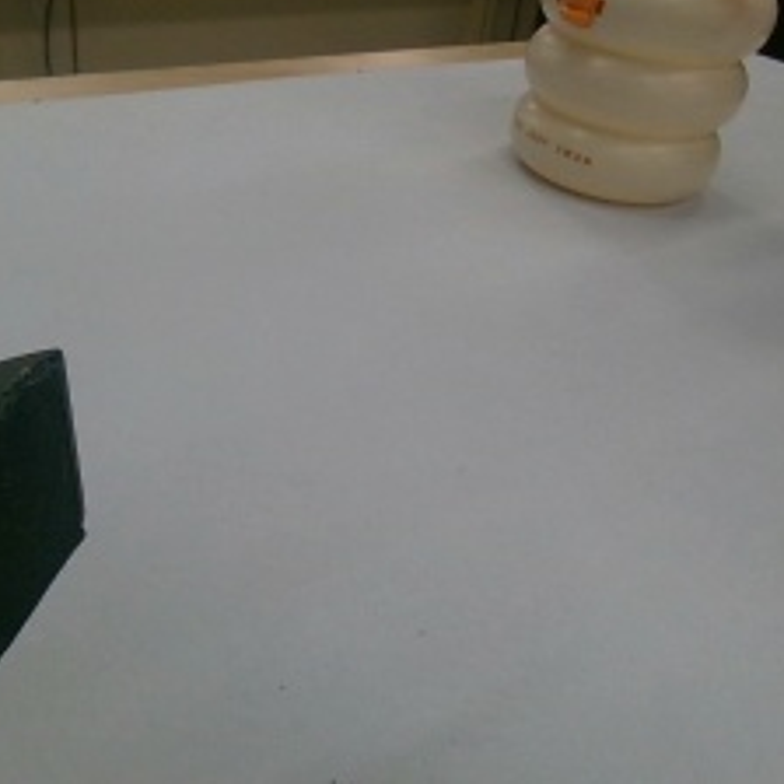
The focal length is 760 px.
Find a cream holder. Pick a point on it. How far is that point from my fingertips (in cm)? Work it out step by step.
Where the fingertips would meet: at (438, 378), depth ≈ 11.2 cm
Cream holder: at (663, 15), depth ≈ 30.7 cm
Forward = object depth - fingertip depth = 30.7 - 11.2 = 19.5 cm
Right of the fingertips ≈ 10.9 cm
Down from the fingertips ≈ -14.4 cm
Distance = sqrt(forward^2 + right^2 + down^2) = sqrt(19.5^2 + 10.9^2 + (-14.4)^2) = 26.6 cm
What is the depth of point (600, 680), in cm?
15.9
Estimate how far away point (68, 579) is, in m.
0.17
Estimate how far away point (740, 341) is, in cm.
27.4
